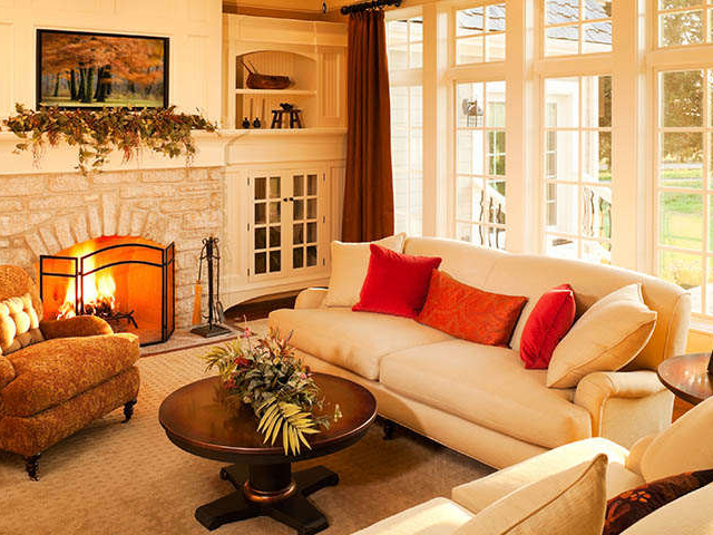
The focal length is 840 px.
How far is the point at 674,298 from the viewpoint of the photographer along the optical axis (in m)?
3.70

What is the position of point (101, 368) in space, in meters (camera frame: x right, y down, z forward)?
(-1.25, 0.49, 4.07)

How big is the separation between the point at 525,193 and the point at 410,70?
5.49ft

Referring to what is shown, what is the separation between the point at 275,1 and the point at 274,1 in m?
0.01

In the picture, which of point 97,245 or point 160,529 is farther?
point 97,245

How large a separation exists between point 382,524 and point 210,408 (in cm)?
133

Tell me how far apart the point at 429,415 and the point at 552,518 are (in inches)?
95.2

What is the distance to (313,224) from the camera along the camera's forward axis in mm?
7499

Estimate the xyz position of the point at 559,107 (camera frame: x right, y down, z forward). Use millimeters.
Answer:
(1402, -1104, 5859)

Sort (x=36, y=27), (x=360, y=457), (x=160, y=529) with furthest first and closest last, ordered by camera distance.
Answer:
1. (x=36, y=27)
2. (x=360, y=457)
3. (x=160, y=529)

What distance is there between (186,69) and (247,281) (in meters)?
1.82

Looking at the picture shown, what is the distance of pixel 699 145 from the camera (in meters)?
4.97

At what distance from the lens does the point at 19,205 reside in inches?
221

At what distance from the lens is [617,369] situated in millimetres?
3468

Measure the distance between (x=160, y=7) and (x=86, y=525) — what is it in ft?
13.4

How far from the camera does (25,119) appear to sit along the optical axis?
215 inches

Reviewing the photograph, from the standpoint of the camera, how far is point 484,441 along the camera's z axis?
3.63 meters

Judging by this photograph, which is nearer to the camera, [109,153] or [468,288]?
[468,288]

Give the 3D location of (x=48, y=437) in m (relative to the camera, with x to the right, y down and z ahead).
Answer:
(-1.39, 0.77, 3.75)

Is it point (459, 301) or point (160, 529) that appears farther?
point (459, 301)

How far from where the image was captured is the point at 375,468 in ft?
12.6

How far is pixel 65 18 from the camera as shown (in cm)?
567

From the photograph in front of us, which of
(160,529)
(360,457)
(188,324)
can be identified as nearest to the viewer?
(160,529)
